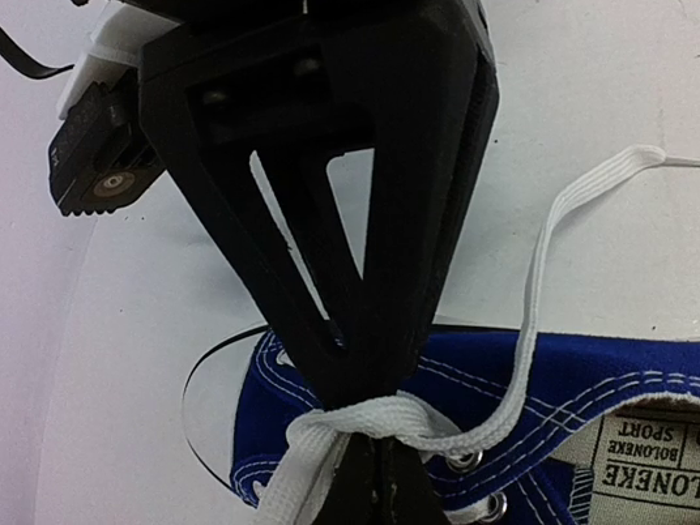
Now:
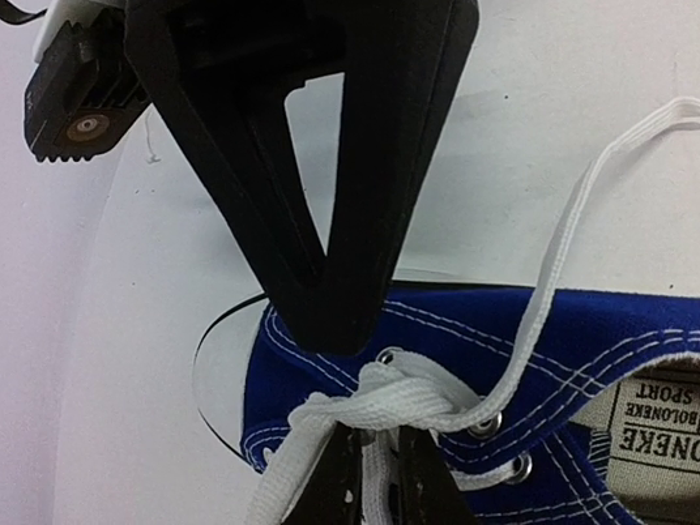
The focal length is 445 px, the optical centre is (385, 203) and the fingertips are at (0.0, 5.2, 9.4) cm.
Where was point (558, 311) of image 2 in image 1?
[543, 354]
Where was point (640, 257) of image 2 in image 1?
[624, 300]
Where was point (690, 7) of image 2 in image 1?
[677, 53]
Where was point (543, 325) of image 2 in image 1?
[528, 367]
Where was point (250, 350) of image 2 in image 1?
[240, 385]
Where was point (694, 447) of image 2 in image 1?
[674, 482]
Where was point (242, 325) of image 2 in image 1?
[233, 360]
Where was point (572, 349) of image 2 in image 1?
[555, 388]
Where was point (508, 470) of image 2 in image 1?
[483, 509]
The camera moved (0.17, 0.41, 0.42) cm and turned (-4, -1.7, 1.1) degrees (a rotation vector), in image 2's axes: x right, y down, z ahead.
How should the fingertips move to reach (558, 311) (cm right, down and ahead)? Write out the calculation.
Same point in image 1: (543, 354)
Lens distortion: too large to triangulate
Depth by eye ≈ 8.8 cm
Right of the camera ≈ 3.7 cm
Down from the camera ≈ 2.3 cm
Offset = (right, down, depth) - fingertips = (3.7, 2.3, 8.8) - (0.0, 5.2, 9.4) = (3.7, -2.9, -0.6) cm
Would the fingertips close on that exact spot? no
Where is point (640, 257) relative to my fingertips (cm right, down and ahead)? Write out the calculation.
Same point in image 1: (624, 300)
Lens distortion: too large to triangulate
Depth by eye ≈ 12.7 cm
Right of the camera ≈ 8.2 cm
Down from the camera ≈ 1.8 cm
Offset = (right, down, depth) - fingertips = (8.2, 1.8, 12.7) - (0.0, 5.2, 9.4) = (8.2, -3.4, 3.3) cm
Would the fingertips close on that exact spot? no
